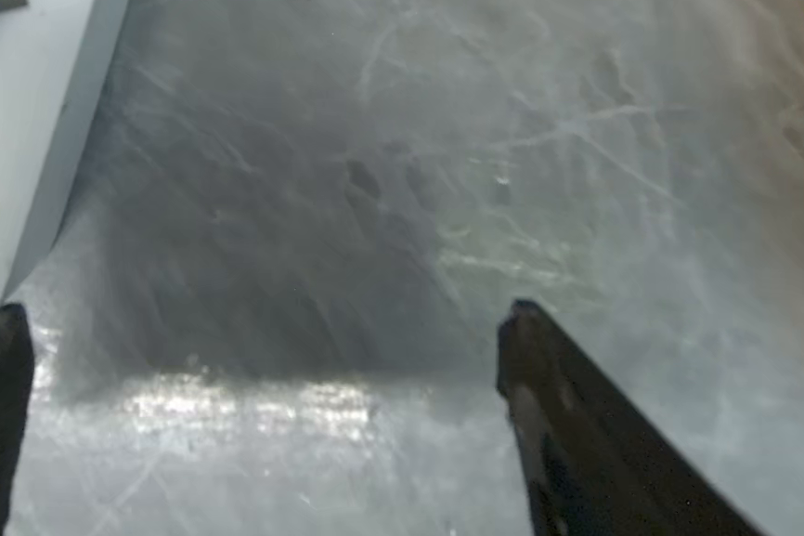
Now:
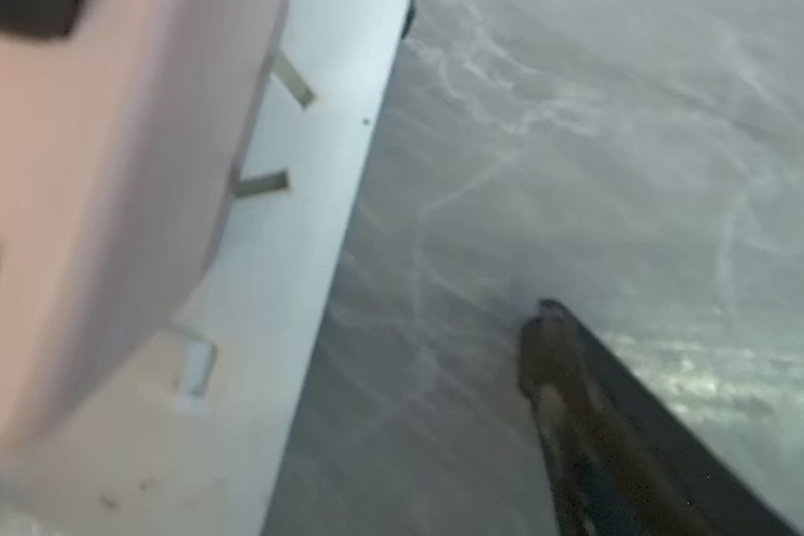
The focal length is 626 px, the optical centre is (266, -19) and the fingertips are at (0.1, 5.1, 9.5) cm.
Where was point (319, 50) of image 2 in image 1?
out of view
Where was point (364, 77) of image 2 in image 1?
out of view
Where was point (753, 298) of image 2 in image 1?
[381, 102]
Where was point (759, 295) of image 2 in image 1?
[387, 100]
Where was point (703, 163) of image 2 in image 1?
out of view
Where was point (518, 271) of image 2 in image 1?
[204, 66]
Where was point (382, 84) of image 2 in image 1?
out of view
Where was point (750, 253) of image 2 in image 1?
[387, 68]
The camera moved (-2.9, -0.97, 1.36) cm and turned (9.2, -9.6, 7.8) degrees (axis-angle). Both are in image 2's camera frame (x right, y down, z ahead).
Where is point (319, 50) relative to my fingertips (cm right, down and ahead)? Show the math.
In image 1: out of view, so can't triangulate
Depth ≈ 11.0 cm
Right of the camera = (x - centre x) * depth / focal length = (319 - 266) * 11.0 / 626 = 0.9 cm
Down from the camera = (y - centre y) * depth / focal length = (50 - (-19)) * 11.0 / 626 = 1.2 cm
From the fingertips = (right, down, depth) - fingertips = (0.9, 1.2, 11.0) - (0.1, 5.1, 9.5) = (0.8, -3.9, 1.5) cm
If I closed now, would that point be between the fingertips? no
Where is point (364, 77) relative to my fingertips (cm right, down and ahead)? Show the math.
In image 1: out of view, so can't triangulate
Depth ≈ 10.9 cm
Right of the camera = (x - centre x) * depth / focal length = (364 - 266) * 10.9 / 626 = 1.7 cm
Down from the camera = (y - centre y) * depth / focal length = (77 - (-19)) * 10.9 / 626 = 1.7 cm
From the fingertips = (right, down, depth) - fingertips = (1.7, 1.7, 10.9) - (0.1, 5.1, 9.5) = (1.6, -3.4, 1.4) cm
If I closed now, would that point be between the fingertips? no
